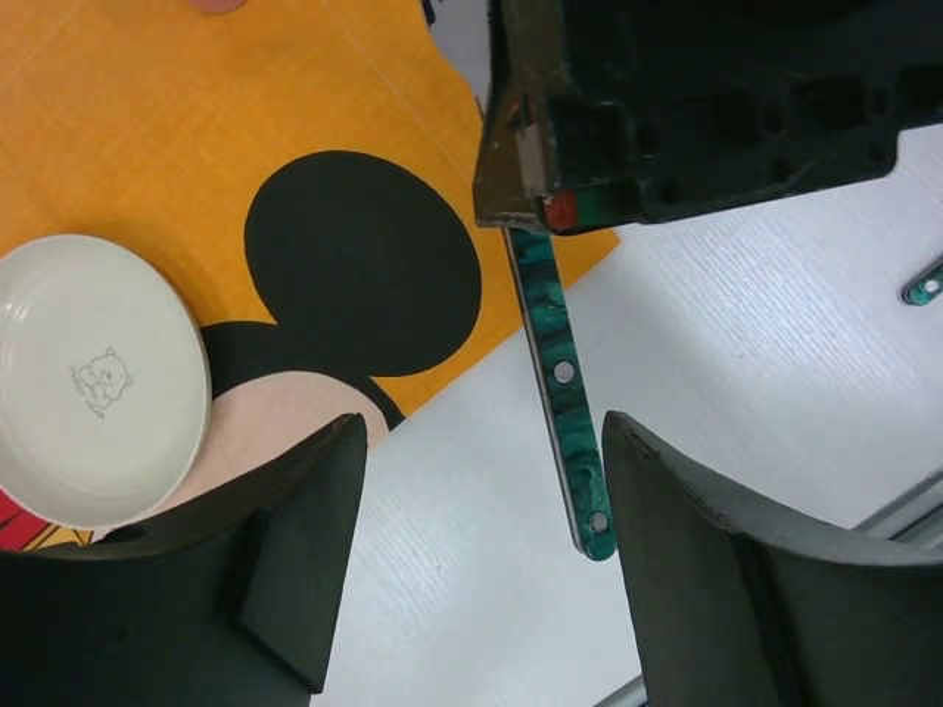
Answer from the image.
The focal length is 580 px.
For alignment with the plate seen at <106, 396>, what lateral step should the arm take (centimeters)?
Left: 26.6 cm
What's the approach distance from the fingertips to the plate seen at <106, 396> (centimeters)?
Roughly 15.3 cm
